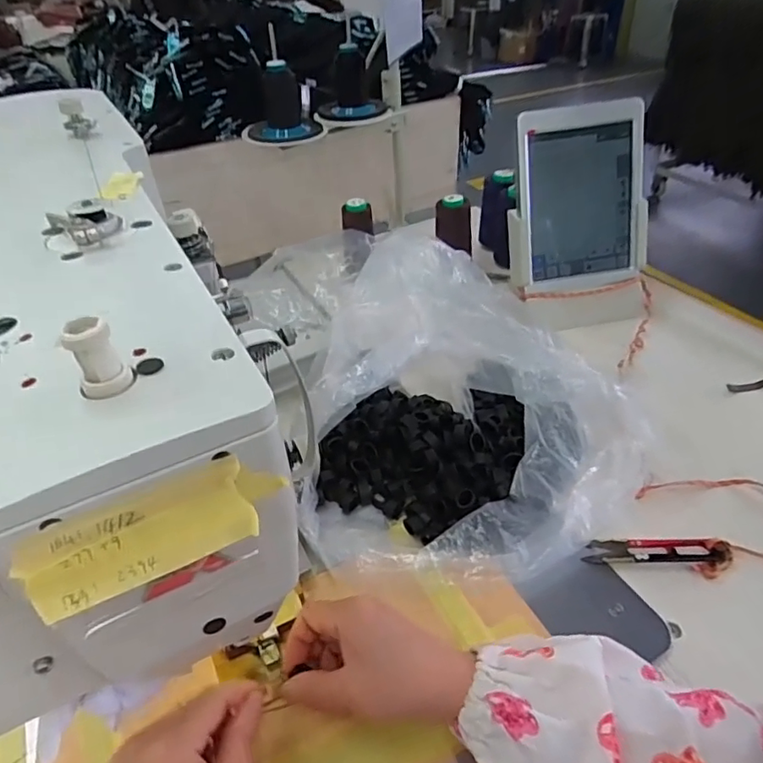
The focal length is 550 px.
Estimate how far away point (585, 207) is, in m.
0.625
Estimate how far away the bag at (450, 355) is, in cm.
47.5
